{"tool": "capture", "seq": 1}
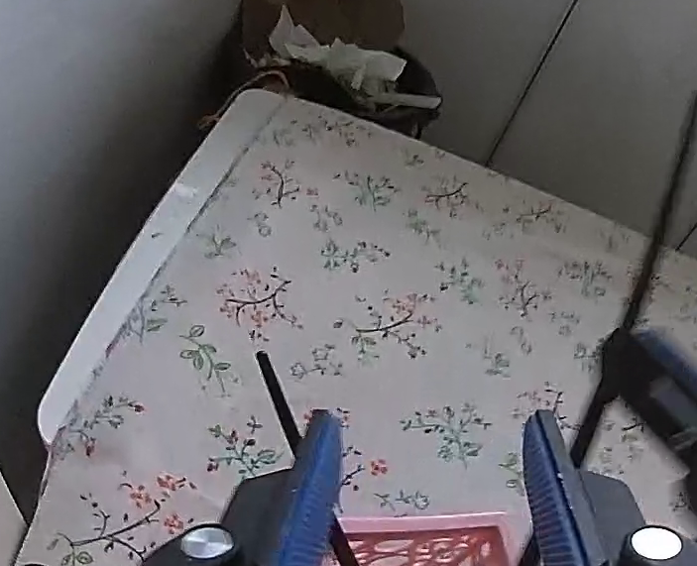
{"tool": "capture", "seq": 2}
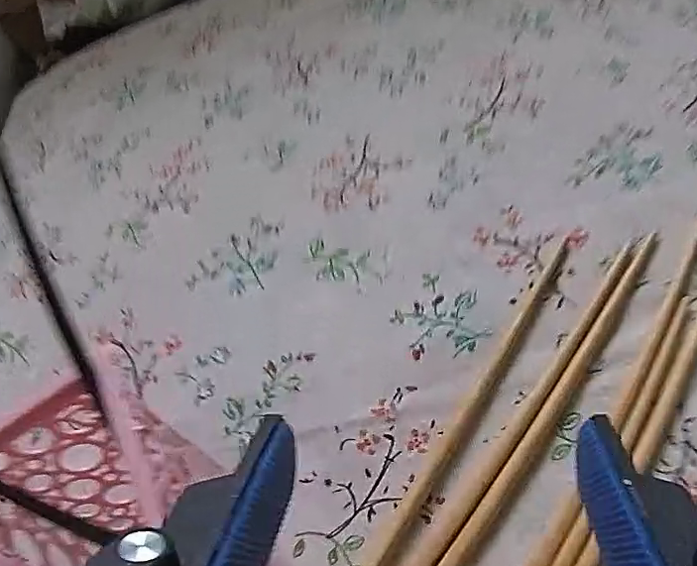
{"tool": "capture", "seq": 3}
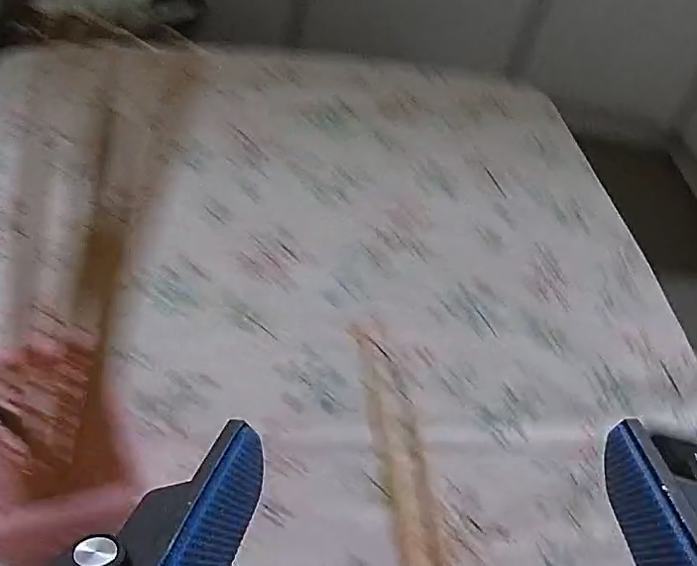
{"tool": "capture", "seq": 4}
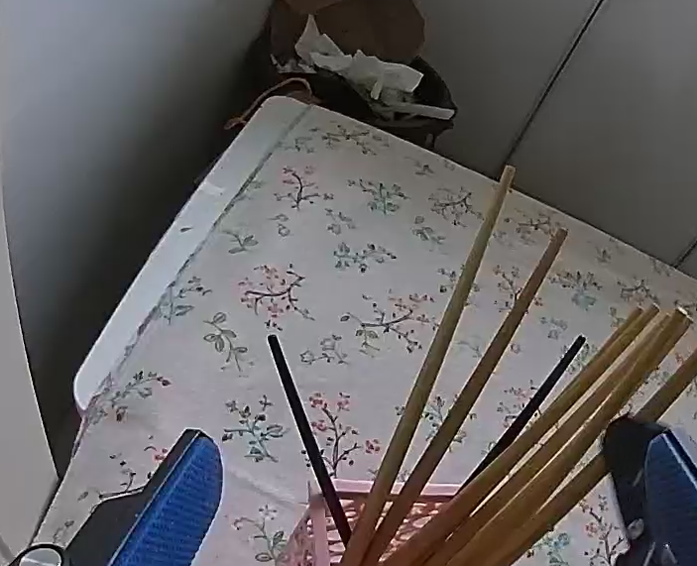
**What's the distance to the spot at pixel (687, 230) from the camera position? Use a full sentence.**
The spot at pixel (687, 230) lies at roughly 100.5 cm from the camera.

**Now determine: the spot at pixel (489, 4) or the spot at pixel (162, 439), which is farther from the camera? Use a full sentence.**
As for the spot at pixel (489, 4) and the spot at pixel (162, 439), the farther away is the spot at pixel (489, 4).

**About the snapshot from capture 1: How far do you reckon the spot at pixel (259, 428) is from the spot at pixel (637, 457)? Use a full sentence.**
The real-world distance between the spot at pixel (259, 428) and the spot at pixel (637, 457) is approximately 26.1 cm.

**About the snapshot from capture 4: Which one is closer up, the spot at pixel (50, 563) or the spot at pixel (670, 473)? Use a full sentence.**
Comparing the spot at pixel (50, 563) and the spot at pixel (670, 473), the smaller distance from the camera belongs to the spot at pixel (50, 563).

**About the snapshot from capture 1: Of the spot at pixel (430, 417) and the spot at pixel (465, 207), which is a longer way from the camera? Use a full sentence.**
From the camera's viewpoint, the farther of the spot at pixel (430, 417) and the spot at pixel (465, 207) is the spot at pixel (465, 207).

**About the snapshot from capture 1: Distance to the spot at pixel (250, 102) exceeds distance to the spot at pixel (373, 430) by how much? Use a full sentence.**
The spot at pixel (250, 102) is more remote from the camera than the spot at pixel (373, 430) by 19.4 cm.

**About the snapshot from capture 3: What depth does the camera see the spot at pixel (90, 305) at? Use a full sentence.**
Measured from the camera, the spot at pixel (90, 305) is 36.1 cm away.

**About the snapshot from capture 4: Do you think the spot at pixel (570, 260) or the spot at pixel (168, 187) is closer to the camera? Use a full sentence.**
Out of the spot at pixel (570, 260) and the spot at pixel (168, 187), closest to the camera is the spot at pixel (570, 260).

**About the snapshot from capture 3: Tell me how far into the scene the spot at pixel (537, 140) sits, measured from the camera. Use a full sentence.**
The photo places the spot at pixel (537, 140) at a depth of 56.1 cm.

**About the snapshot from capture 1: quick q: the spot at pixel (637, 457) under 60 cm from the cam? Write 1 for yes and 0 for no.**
1

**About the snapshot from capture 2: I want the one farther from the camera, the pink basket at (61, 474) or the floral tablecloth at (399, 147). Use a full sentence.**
Between the pink basket at (61, 474) and the floral tablecloth at (399, 147), the greater distance from the camera belongs to the floral tablecloth.

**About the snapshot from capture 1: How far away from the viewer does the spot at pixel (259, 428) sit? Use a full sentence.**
The z-distance from the camera to the spot at pixel (259, 428) is 32.2 cm.

